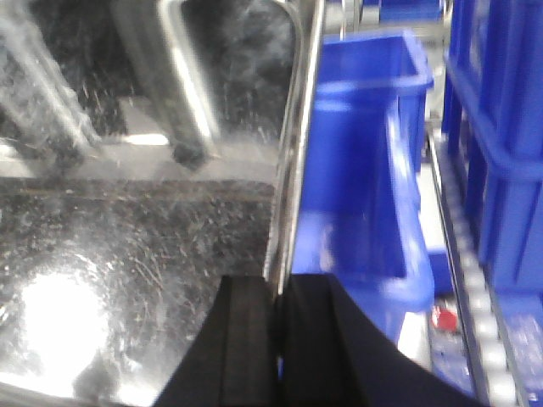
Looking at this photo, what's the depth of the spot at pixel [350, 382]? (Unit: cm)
7.2 cm
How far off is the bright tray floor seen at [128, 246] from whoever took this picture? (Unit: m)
0.211 m
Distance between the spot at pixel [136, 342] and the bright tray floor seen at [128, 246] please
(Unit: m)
0.051 m
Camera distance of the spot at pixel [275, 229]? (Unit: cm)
12.9 cm
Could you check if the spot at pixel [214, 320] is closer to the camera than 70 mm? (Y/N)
N
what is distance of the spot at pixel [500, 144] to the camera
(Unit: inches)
16.2 in
